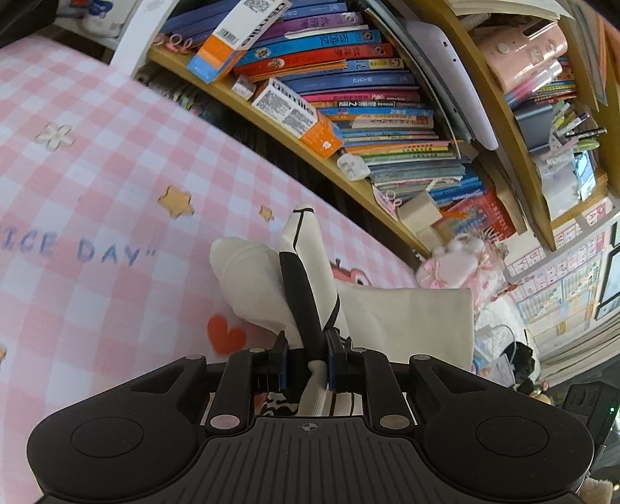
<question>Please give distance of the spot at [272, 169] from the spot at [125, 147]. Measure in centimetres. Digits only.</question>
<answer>20.6</answer>
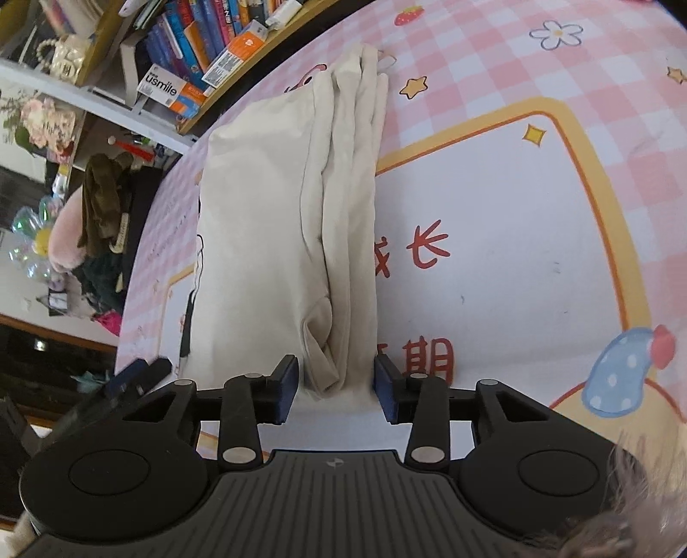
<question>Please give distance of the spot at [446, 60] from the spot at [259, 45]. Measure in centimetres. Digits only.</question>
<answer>38.6</answer>
